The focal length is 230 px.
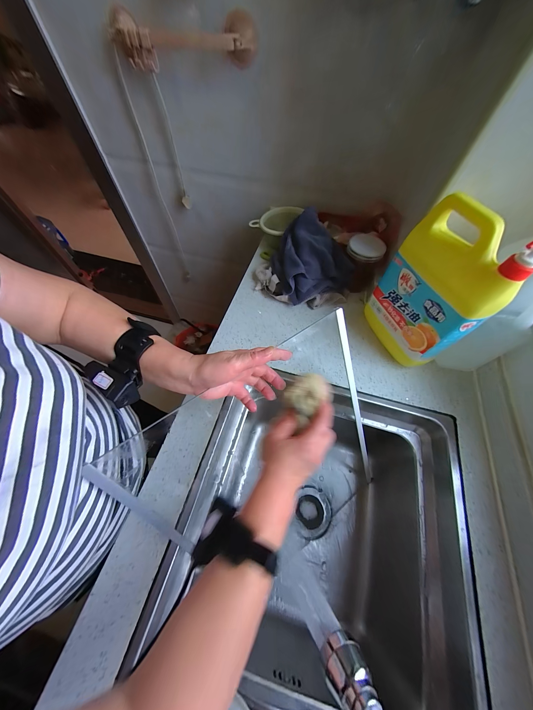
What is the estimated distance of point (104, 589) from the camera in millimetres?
309

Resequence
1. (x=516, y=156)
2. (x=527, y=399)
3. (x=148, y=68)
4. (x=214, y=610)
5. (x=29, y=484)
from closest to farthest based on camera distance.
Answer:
1. (x=29, y=484)
2. (x=214, y=610)
3. (x=516, y=156)
4. (x=527, y=399)
5. (x=148, y=68)

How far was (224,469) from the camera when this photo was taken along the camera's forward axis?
43.4 cm

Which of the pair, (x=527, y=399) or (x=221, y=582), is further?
(x=527, y=399)

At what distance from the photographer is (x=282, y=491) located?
0.888ft

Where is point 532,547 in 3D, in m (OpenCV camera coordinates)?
(0.380, 0.275, 0.326)

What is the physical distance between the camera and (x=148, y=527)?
34.5cm

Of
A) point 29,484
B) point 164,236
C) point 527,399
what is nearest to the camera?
point 29,484

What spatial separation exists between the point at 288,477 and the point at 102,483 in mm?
208

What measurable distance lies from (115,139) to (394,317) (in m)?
0.897

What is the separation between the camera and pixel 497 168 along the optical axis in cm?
35.0

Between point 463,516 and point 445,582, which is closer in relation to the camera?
point 463,516

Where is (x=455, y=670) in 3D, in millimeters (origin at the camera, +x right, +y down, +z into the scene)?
(370, 618, 446)

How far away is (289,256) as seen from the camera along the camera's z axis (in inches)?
20.62

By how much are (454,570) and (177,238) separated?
1316 mm

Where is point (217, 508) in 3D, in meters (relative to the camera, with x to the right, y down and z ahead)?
(-0.061, 0.191, 0.284)

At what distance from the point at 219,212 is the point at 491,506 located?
3.271ft

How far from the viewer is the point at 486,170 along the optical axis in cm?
35.4

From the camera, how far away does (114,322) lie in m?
0.279

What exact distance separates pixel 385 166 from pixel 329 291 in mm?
498

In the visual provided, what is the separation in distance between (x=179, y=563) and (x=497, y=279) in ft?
2.030

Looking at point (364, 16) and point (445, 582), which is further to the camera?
point (445, 582)

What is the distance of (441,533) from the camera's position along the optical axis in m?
0.614
